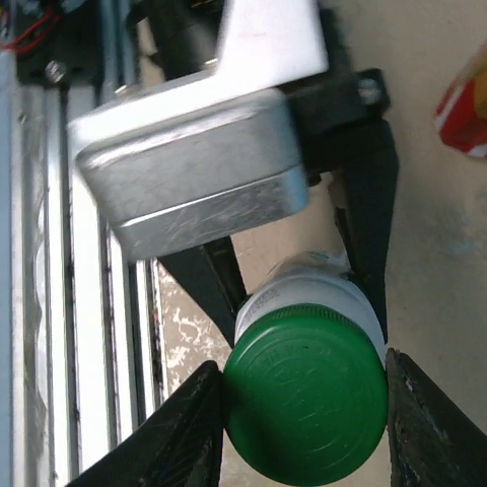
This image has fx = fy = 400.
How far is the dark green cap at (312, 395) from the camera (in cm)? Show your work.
True size ~ 3.5 cm
Edge pixels: (227, 395), (387, 395)
Apparent size = 387 - 227 = 160 px
Depth = focal length * true size / apparent size = 400 * 3.5 / 160 = 8.8 cm
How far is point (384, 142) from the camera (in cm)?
13.3
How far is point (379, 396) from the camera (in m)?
0.086
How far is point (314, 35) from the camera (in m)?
0.074
